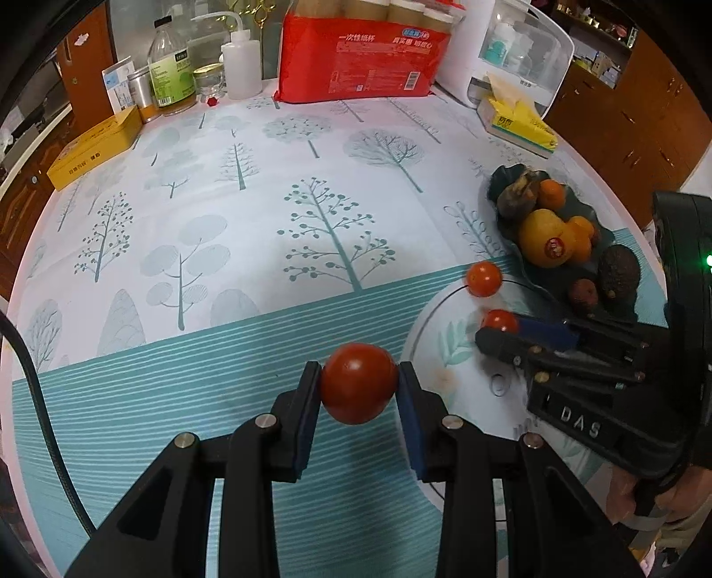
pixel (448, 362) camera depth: 0.172 m.
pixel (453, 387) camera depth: 0.164 m.
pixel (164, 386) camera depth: 0.141 m.
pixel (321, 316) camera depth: 0.177 m.
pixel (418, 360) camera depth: 0.171 m.
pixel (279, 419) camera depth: 0.076 m.
